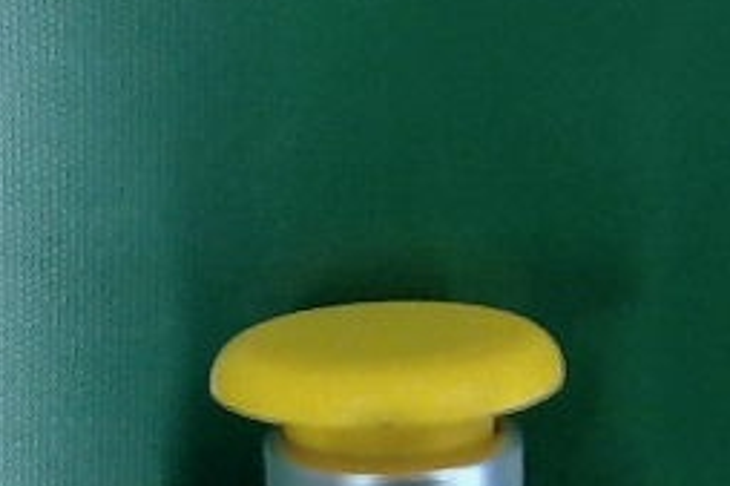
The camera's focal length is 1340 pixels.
What's the overall length of the yellow button in millimetres?
40

